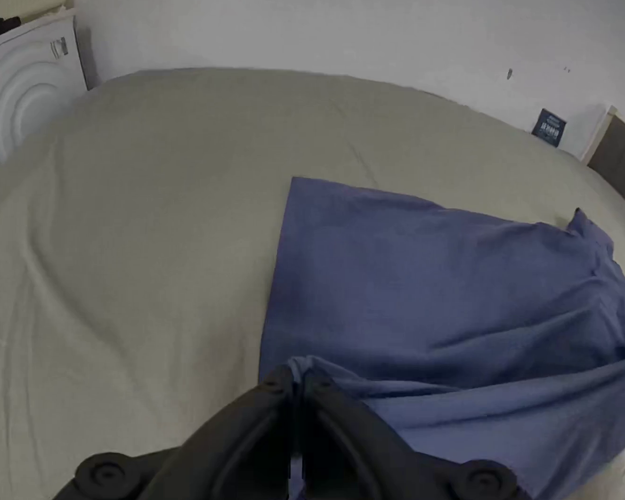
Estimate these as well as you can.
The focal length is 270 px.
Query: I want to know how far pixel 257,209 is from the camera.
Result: 26.3 centimetres
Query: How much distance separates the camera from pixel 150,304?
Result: 18.6 centimetres
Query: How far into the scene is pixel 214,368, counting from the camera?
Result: 16.4 centimetres
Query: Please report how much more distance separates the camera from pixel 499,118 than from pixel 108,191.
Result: 53.6 centimetres
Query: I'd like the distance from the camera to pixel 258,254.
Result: 22.8 centimetres
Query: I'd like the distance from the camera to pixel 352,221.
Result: 26.0 centimetres
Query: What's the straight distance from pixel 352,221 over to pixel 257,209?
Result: 9.6 centimetres
